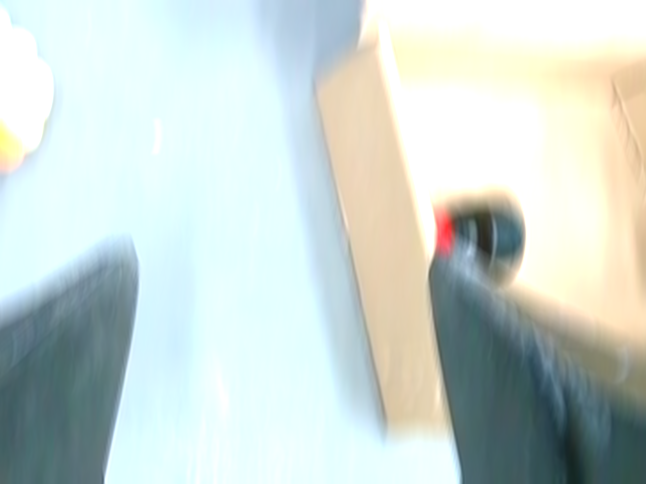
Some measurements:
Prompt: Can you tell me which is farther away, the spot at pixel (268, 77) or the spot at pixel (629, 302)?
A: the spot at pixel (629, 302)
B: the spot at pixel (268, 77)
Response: A: the spot at pixel (629, 302)

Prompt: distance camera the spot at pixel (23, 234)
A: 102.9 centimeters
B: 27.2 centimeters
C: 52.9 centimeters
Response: B: 27.2 centimeters

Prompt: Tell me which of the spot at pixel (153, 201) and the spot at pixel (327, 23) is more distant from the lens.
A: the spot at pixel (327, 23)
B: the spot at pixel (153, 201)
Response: A: the spot at pixel (327, 23)

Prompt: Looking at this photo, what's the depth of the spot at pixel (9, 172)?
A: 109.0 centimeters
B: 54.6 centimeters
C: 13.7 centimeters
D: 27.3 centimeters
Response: D: 27.3 centimeters

